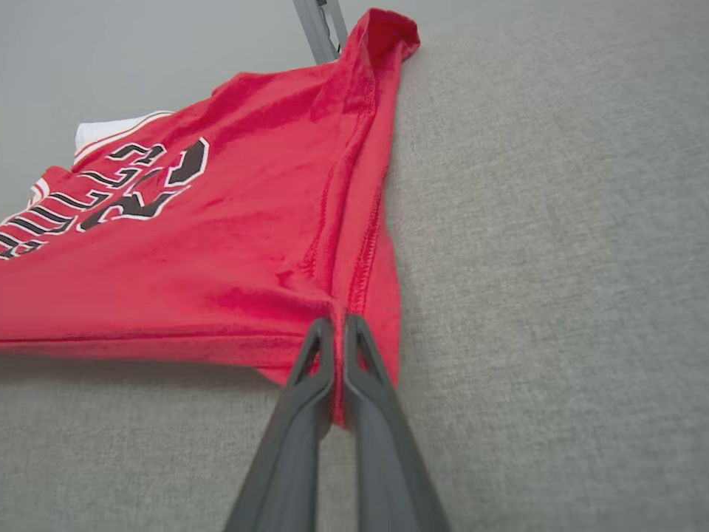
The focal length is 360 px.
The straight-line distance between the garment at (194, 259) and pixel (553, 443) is 162 mm.
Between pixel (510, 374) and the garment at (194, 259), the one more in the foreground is pixel (510, 374).
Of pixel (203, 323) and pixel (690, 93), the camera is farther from pixel (690, 93).
